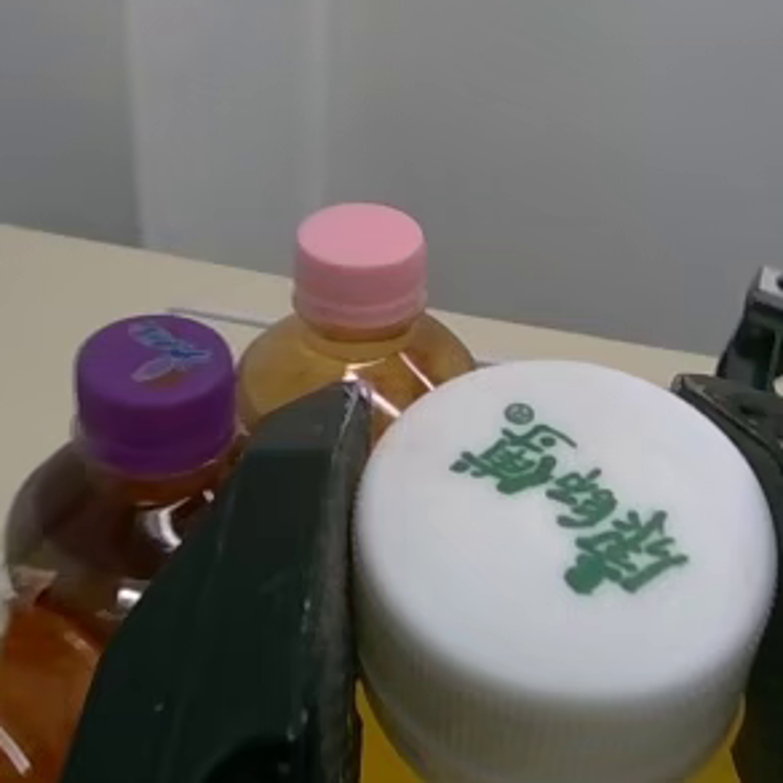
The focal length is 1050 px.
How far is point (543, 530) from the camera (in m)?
0.075
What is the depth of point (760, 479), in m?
0.081
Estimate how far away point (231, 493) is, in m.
0.075
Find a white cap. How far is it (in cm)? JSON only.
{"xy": [567, 559], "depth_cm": 7.3}
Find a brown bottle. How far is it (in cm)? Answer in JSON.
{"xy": [97, 519], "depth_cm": 20.6}
